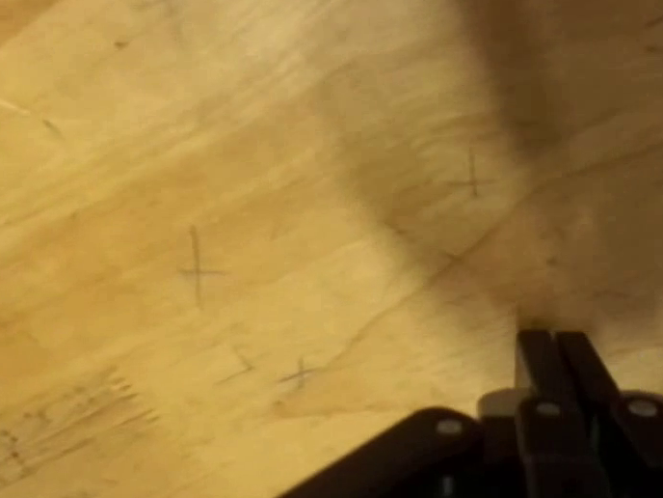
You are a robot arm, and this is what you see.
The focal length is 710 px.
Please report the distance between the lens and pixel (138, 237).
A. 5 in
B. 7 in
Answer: B.
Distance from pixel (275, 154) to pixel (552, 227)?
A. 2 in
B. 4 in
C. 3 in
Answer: C.
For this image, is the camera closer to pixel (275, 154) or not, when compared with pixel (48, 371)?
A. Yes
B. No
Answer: A.
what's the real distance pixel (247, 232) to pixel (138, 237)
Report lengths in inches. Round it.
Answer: 1 in
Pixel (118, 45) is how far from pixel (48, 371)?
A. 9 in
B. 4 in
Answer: B.
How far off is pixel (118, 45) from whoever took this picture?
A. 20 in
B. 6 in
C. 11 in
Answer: B.
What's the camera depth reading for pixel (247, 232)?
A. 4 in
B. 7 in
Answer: B.
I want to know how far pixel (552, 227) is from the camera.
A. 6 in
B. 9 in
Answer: A.
